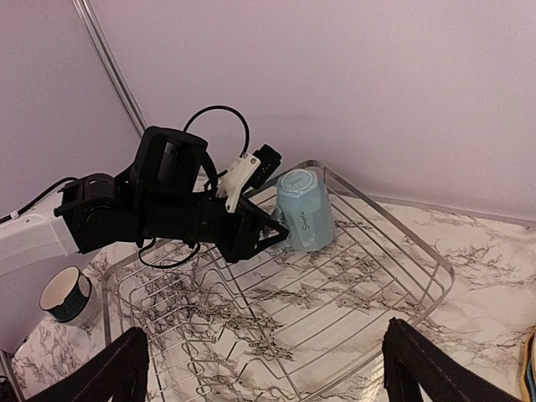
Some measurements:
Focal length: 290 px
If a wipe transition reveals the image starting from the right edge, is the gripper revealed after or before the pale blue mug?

after

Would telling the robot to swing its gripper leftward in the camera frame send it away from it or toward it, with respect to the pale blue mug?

away from it

